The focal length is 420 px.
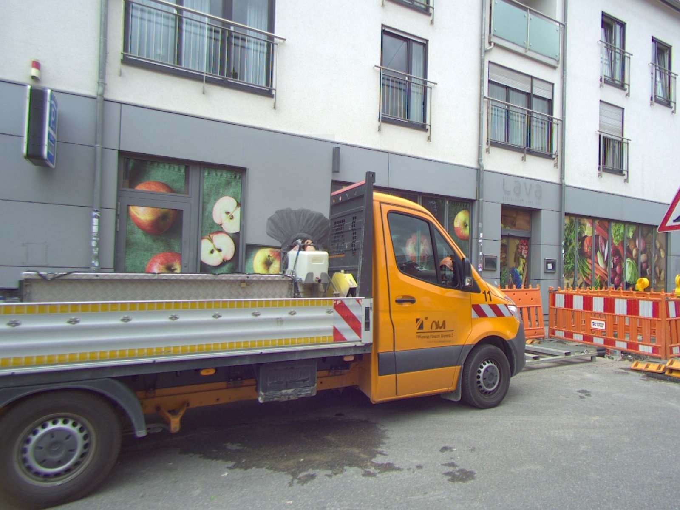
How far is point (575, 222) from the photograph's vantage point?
12696mm

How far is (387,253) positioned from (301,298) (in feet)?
3.32

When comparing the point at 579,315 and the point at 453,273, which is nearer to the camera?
the point at 453,273

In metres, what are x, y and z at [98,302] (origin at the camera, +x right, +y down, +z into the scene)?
(-1.60, 0.31, 2.85)

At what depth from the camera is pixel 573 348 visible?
699cm

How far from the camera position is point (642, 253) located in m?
14.3

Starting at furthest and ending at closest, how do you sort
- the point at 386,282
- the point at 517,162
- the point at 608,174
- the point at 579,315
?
the point at 608,174 > the point at 517,162 > the point at 579,315 > the point at 386,282

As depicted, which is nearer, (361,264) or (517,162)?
(361,264)

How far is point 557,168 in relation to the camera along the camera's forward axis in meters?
12.2

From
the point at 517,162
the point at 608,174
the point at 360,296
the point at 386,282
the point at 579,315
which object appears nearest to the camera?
the point at 360,296

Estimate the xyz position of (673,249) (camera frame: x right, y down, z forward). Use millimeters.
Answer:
(12217, -204, 14828)

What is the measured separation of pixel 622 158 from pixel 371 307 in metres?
13.9

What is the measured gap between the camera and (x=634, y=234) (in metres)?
14.1

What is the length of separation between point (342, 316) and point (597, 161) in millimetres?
16313

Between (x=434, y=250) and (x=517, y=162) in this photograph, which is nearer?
(x=434, y=250)

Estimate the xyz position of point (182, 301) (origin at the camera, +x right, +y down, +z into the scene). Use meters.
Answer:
(-1.14, 0.33, 3.09)

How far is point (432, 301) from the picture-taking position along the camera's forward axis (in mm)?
4236

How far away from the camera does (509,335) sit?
4.75 metres

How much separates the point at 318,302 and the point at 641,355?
7963 mm

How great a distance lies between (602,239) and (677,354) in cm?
616

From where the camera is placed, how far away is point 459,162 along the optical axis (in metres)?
10.6

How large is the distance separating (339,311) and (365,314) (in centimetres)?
26

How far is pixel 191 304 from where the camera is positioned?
123 inches
